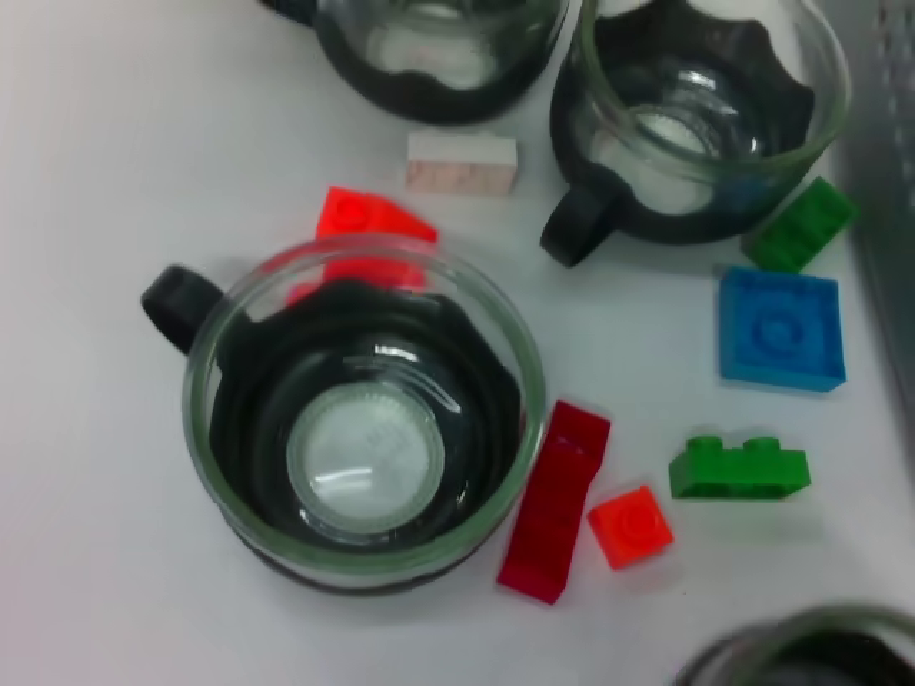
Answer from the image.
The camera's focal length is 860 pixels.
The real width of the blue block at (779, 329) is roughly 3 centimeters.
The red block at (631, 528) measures 2 centimeters across.
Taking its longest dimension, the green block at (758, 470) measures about 4 centimeters.
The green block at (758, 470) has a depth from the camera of 23 centimeters.
